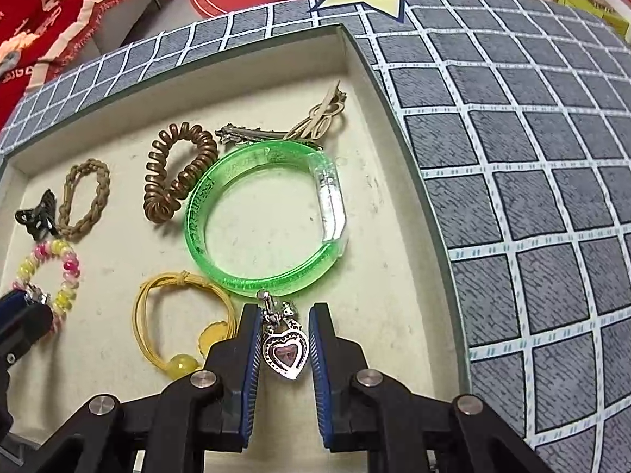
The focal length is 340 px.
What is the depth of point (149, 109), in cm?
20.1
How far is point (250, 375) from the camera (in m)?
0.083
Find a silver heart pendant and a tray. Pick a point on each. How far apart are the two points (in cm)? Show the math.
Silver heart pendant: pixel (284, 352), depth ≈ 12.2 cm
Tray: pixel (389, 296), depth ≈ 12.8 cm
Difference in the image plane ≈ 4.7 cm
Depth difference = 12.8 - 12.2 = 0.6 cm
Distance = √(difference in the image plane² + depth difference²) = √(4.7² + 0.6²) = 4.7 cm
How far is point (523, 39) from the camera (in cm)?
17.8
